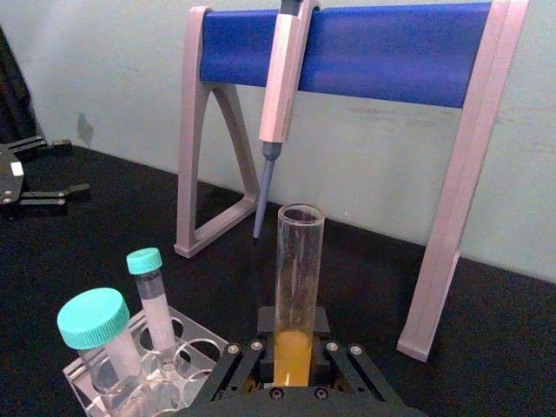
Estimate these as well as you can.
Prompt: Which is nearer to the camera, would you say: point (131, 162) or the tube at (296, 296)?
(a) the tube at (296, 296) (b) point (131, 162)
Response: a

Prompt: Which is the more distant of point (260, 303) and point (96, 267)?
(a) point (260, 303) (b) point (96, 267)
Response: b

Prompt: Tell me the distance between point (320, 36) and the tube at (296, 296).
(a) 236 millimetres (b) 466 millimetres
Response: a

